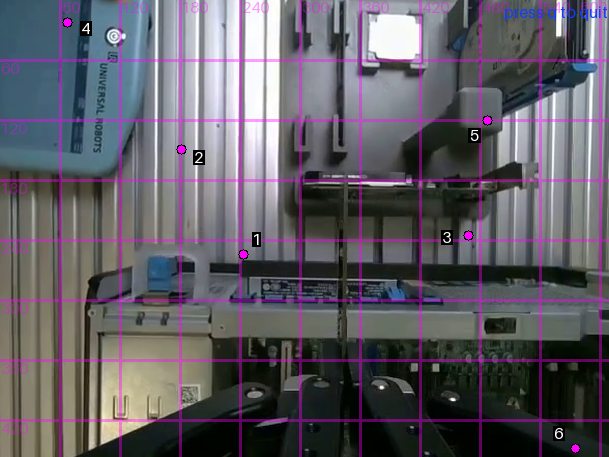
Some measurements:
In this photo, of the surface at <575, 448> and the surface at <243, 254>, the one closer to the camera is the surface at <575, 448>.
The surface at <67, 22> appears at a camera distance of 36.4 centimetres.
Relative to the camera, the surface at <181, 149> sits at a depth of 40.4 centimetres.
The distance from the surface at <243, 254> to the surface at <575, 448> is 34.6 centimetres.
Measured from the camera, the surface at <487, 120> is 26.8 centimetres away.
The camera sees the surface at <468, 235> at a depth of 41.7 centimetres.
